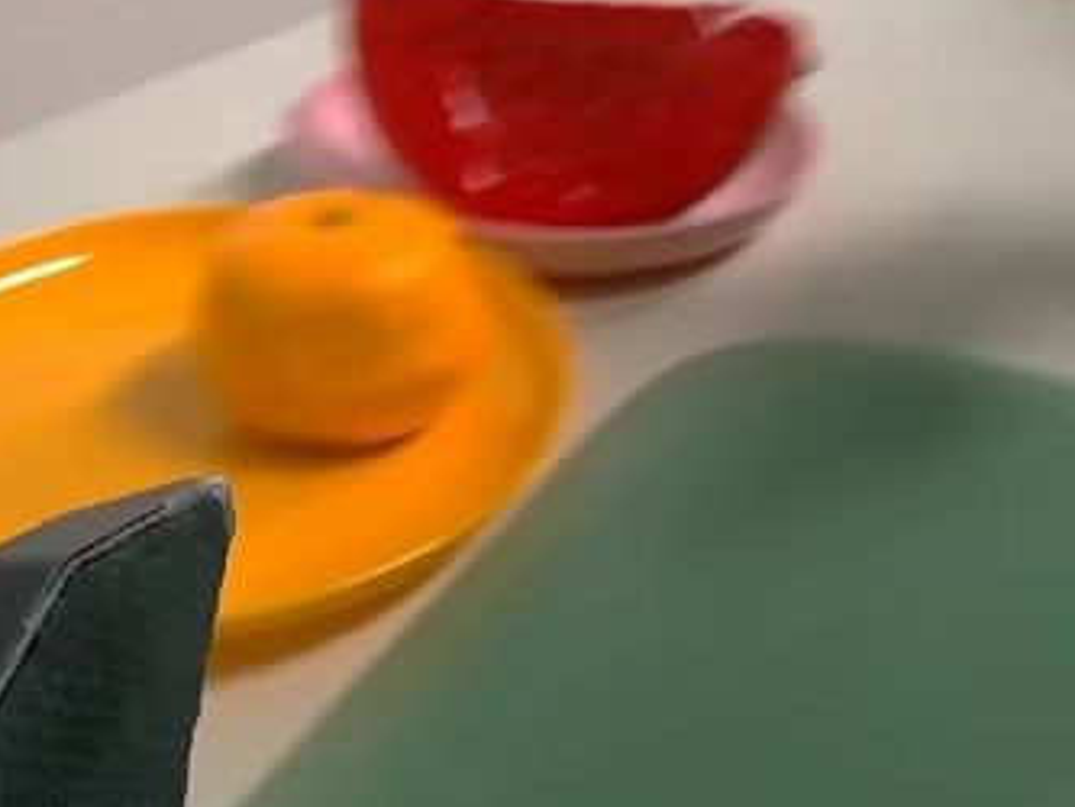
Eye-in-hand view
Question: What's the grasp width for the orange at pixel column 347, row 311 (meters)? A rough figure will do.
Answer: 0.07 m

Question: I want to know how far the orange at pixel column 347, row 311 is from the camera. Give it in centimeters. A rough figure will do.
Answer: 30 cm

